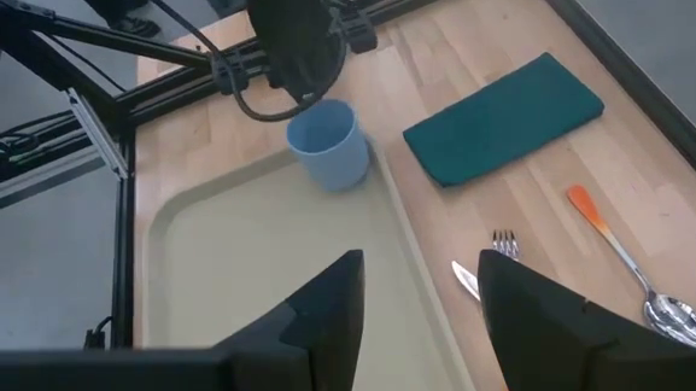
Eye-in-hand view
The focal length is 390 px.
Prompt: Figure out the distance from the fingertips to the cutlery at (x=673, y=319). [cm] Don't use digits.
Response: thirty-eight centimetres

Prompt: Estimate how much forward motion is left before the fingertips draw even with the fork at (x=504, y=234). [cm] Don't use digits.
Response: thirty-two centimetres

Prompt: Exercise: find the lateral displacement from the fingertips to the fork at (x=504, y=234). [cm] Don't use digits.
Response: thirteen centimetres right

